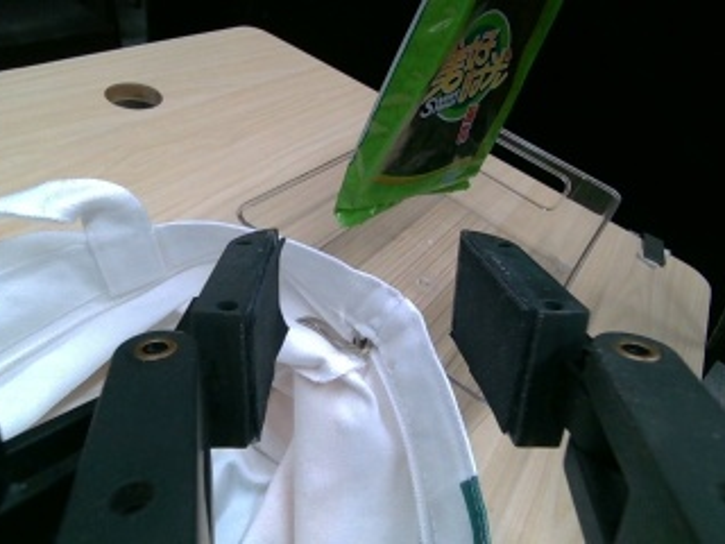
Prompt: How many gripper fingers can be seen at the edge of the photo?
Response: Two fingers

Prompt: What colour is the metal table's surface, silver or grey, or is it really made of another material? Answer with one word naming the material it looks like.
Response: Wood

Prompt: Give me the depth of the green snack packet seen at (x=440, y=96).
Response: Approximately 22.5 cm.

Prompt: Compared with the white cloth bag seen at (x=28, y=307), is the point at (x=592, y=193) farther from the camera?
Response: Yes.

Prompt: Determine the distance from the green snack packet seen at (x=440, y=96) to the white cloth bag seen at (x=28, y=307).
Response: Approximately 19.0 cm.

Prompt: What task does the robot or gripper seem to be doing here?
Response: It seems to be packing a snack packet into a cloth bag.

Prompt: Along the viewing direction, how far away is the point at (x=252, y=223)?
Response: Approximately 36.1 cm.

